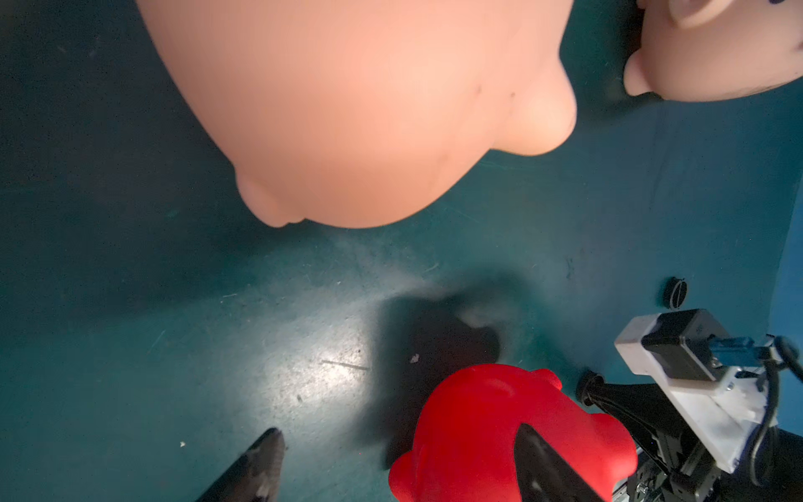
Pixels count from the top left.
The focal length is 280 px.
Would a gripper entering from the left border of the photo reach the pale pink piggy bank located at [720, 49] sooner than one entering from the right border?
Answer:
no
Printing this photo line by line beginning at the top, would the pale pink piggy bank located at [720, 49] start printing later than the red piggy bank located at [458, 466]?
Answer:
no
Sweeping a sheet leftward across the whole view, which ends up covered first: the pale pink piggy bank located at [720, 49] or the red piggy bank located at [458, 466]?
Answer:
the pale pink piggy bank
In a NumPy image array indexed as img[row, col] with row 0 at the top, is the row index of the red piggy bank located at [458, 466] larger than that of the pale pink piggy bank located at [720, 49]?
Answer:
yes
